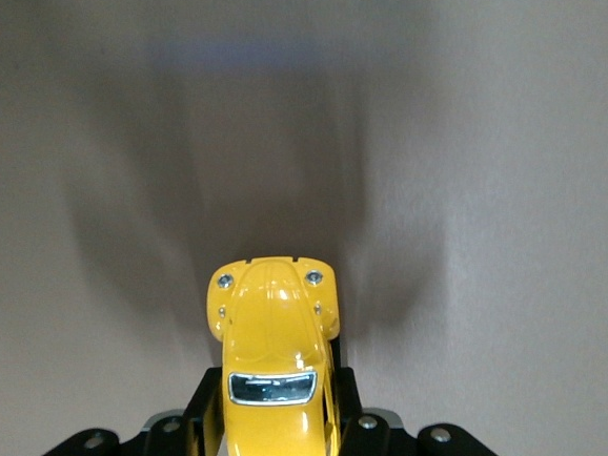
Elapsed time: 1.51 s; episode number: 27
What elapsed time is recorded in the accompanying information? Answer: 1.51 s
Now determine: the car @ (274, 340) or point (472, 302), which is farther from the camera? Answer: Point (472, 302)
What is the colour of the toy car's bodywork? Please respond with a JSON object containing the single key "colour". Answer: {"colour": "yellow"}
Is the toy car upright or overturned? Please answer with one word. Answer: Upright
Which one's further back, point (99, 387) or point (203, 64)? Answer: Point (99, 387)
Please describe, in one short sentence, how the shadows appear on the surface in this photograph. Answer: Soft-edged, overlapping dark shadows fall across the surface beyond the car.
Estimate the camera's range to point (473, 180). In inches, please. Answer: 5.6 inches
